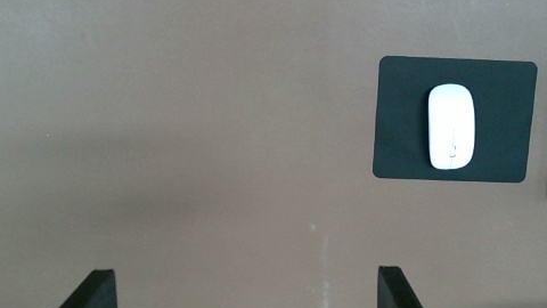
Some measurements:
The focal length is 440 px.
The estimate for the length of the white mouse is 11.0 cm.
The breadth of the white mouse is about 5.8 cm.
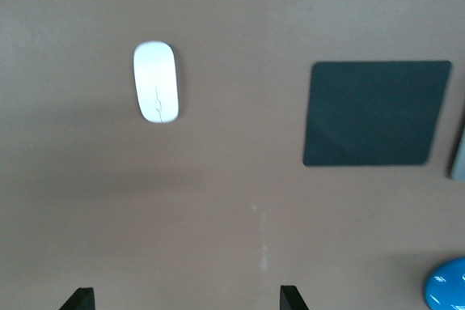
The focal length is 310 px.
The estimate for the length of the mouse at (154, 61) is 11.7 cm.
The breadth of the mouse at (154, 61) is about 6.1 cm.
